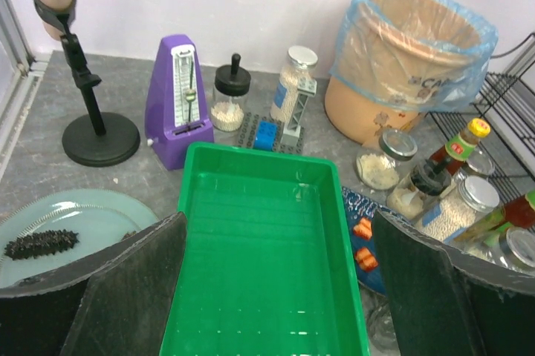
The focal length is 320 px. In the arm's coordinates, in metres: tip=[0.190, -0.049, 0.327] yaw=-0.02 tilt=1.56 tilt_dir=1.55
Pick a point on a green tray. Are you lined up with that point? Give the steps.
Green tray: pixel (266, 298)
Where the gripper would land, going straight down: (219, 353)
Offset right in the image ≈ 0.057 m
Offset up in the image ≈ 0.072 m
Image right, in the arm's axes = (cos(yaw), sin(yaw)) = (cos(-0.02), sin(-0.02)) = (1.000, -0.020)
Image up, in the arm's axes = (-sin(yaw), cos(yaw)) = (0.020, 1.000)
Move = offset right × image right + offset up × image up = 0.057 × (1.000, -0.020) + 0.072 × (0.020, 1.000) = (0.058, 0.071) m
Target = tip + move = (0.190, -0.049) + (0.058, 0.071) = (0.248, 0.022) m
Length of the move = √(0.058² + 0.071²) = 0.092 m
Lined up (within 0.02 m)? 0.092 ≥ 0.02, so no
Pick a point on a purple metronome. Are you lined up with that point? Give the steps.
Purple metronome: pixel (179, 126)
Where the gripper would land, going straight down: (219, 353)
Offset right in the image ≈ -0.106 m
Offset up in the image ≈ 0.302 m
Image right, in the arm's axes = (cos(yaw), sin(yaw)) = (cos(-0.02), sin(-0.02)) = (1.000, -0.020)
Image up, in the arm's axes = (-sin(yaw), cos(yaw)) = (0.020, 1.000)
Move = offset right × image right + offset up × image up = -0.106 × (1.000, -0.020) + 0.302 × (0.020, 1.000) = (-0.100, 0.304) m
Target = tip + move = (0.190, -0.049) + (-0.100, 0.304) = (0.090, 0.255) m
Length of the move = √((-0.100)² + 0.304²) = 0.320 m
Lined up (within 0.02 m)? 0.320 ≥ 0.02, so no
